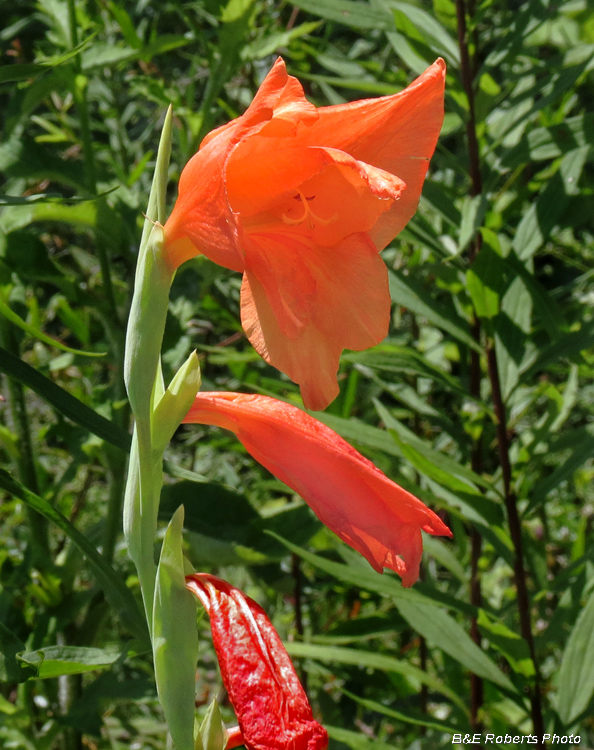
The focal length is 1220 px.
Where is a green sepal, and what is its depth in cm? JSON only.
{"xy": [151, 290], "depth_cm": 31.5}
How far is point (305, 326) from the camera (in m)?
0.310
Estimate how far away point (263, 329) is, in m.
0.307
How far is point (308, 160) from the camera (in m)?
0.300
